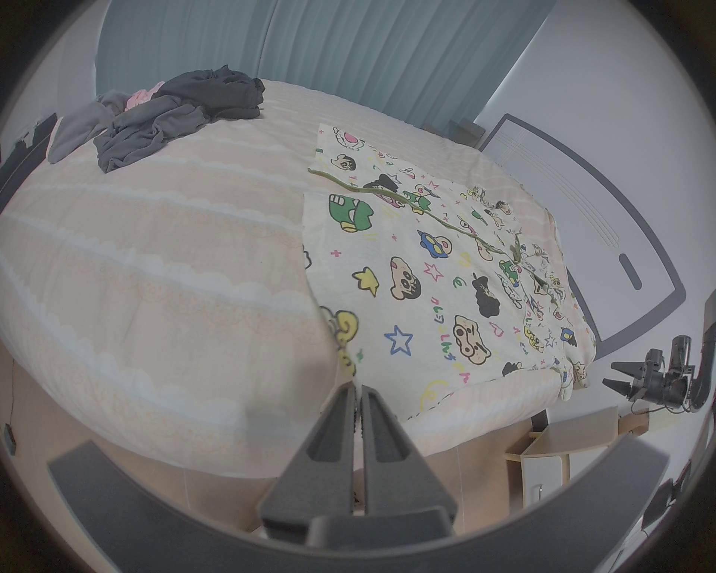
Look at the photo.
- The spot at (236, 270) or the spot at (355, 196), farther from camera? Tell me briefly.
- The farther one is the spot at (355, 196).
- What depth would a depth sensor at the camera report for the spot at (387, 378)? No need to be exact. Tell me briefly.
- I'd say 108 millimetres.
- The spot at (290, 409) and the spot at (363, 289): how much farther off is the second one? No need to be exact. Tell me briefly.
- About 35 millimetres further away.
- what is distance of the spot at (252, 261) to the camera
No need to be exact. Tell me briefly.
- Depth: 135 millimetres.
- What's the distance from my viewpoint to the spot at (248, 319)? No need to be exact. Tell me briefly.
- It's roughly 112 millimetres from the lens.
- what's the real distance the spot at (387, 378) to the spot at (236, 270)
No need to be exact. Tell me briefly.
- Roughly 125 millimetres.
